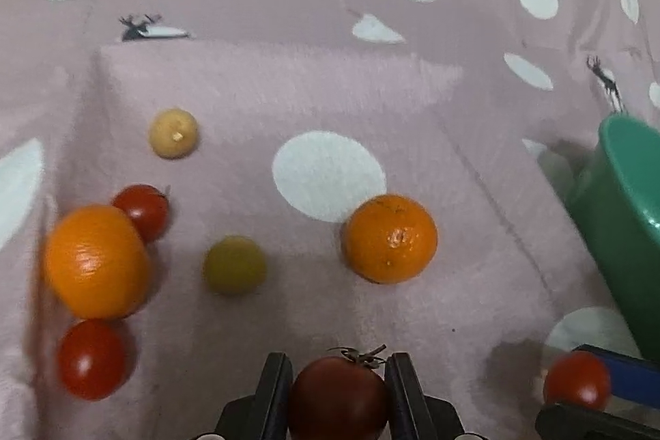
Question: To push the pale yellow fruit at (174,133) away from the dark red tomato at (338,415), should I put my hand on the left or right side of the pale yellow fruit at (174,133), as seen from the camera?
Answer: right

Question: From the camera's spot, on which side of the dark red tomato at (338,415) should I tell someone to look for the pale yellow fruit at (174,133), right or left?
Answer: left

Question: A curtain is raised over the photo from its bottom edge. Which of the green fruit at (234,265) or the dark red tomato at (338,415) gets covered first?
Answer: the dark red tomato

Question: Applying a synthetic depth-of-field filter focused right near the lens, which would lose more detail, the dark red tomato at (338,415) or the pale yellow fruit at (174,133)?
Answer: the pale yellow fruit

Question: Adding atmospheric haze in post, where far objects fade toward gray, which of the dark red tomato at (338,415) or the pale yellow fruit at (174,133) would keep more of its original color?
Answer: the dark red tomato

